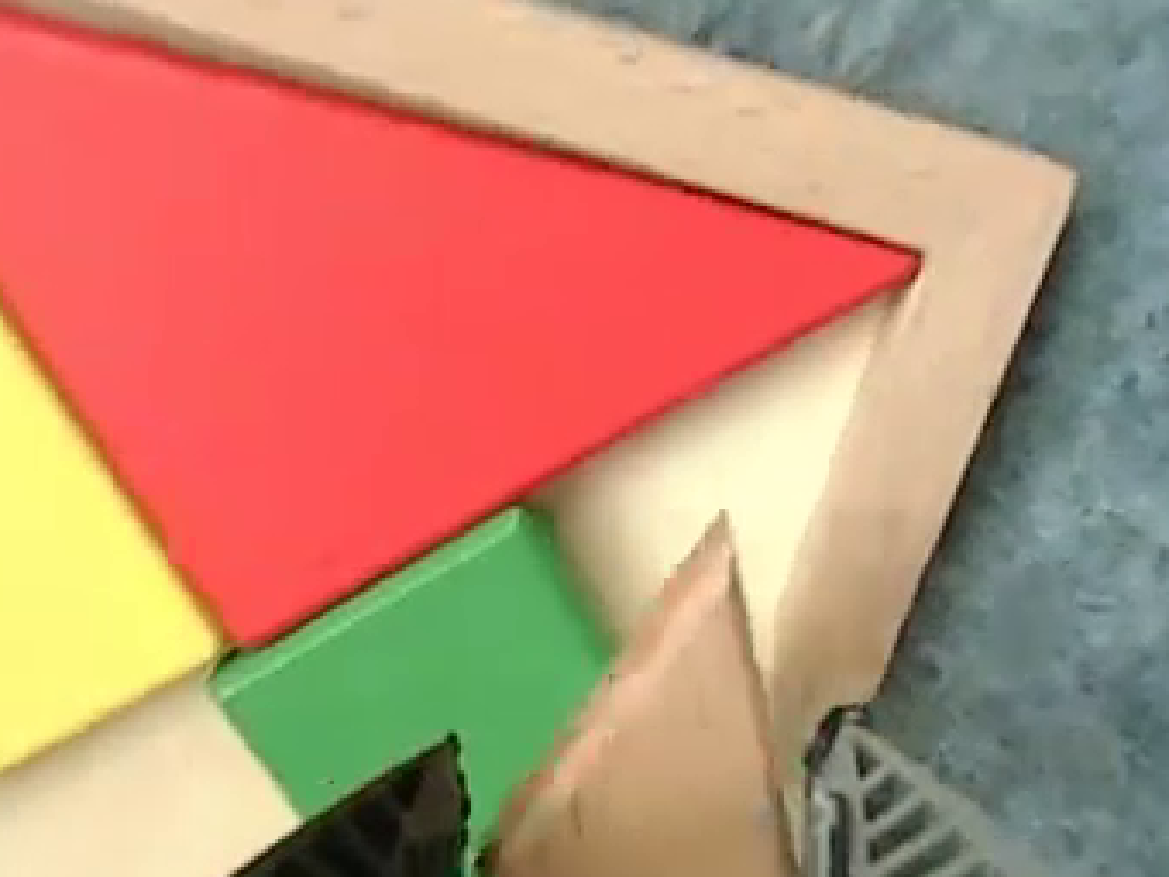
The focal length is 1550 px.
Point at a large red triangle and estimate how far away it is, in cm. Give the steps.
Pixel: (335, 325)
Edges: (217, 612), (355, 101)
Size in pixels = sqrt((355 - 217)**2 + (612 - 101)**2) = 529 px
Real size ~ 4.7 cm
Distance from the camera = focal length * real size / size in pixels = 1550 * 4.7 / 529 = 13.8 cm
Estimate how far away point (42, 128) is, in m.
0.128
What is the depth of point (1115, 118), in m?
0.130
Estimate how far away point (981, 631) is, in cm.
14.8
